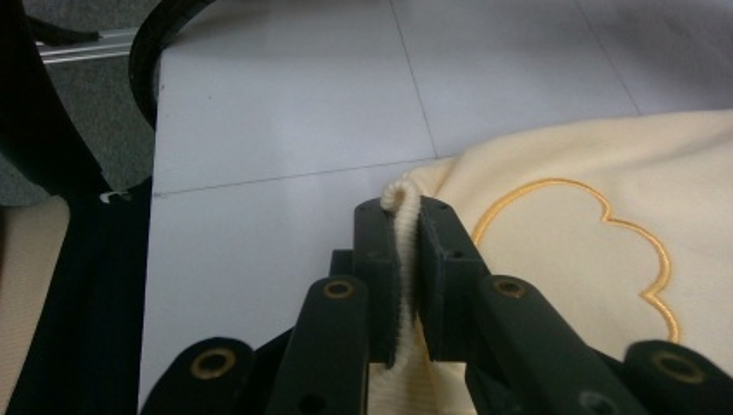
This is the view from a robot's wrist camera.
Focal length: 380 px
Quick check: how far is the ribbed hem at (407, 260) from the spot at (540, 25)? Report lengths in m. 0.153 meters.
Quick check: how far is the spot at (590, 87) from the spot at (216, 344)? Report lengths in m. 0.179 meters.
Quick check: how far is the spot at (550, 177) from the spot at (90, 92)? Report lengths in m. 1.123 meters.
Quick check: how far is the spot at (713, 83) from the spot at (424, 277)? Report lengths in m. 0.181 meters.
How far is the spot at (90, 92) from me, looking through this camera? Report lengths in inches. 36.3 inches.
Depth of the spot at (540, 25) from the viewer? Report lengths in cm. 18.0 centimeters.
